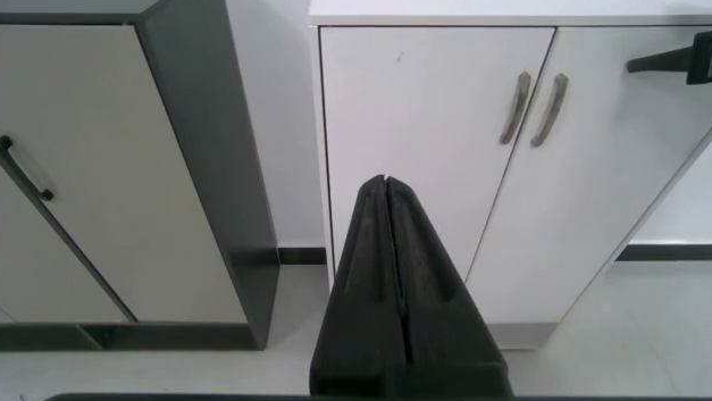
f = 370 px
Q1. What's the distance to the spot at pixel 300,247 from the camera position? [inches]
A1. roughly 40.7 in

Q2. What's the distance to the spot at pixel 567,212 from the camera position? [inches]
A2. roughly 22.2 in

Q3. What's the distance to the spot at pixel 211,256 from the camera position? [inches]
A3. roughly 24.4 in

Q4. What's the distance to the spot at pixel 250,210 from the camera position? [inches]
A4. roughly 30.1 in

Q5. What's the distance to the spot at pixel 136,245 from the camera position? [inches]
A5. roughly 23.8 in

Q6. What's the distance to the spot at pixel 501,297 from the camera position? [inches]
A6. roughly 28.9 in

